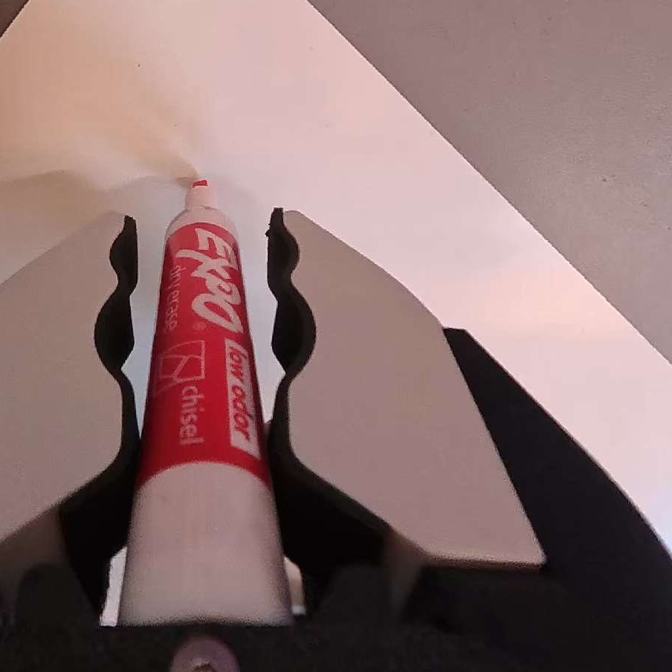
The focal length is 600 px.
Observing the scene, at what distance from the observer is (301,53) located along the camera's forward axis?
14.8 cm

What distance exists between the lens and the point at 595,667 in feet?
0.21

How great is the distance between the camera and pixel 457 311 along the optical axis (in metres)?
0.18

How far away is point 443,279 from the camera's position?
17.2 cm

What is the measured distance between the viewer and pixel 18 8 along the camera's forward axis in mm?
137

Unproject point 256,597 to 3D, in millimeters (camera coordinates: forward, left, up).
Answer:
(62, 9, -25)

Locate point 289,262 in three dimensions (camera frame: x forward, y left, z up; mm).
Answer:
(113, 10, 15)

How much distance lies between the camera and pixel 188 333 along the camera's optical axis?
0.09 m

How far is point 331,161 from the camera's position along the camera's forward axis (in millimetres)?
158

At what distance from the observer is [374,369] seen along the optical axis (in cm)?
9.0

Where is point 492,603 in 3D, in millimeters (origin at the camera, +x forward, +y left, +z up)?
(67, -14, -25)

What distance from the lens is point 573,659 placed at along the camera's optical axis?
0.212ft
